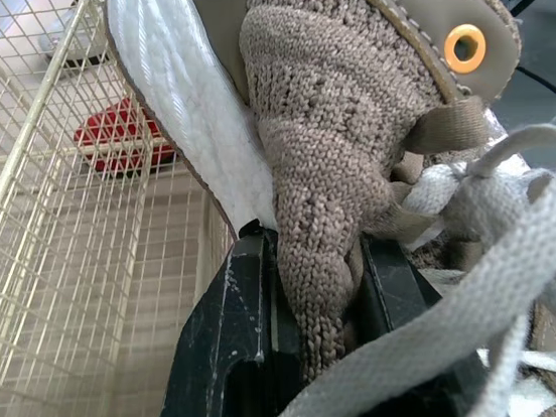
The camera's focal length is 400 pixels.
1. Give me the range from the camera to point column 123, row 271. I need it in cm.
27.1 cm
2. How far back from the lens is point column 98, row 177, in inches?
12.6 in
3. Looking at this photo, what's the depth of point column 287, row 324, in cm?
6.1 cm
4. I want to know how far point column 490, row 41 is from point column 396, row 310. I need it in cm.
5.7 cm
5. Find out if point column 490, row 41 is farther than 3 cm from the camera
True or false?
true
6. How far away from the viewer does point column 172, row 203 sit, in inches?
11.9 in
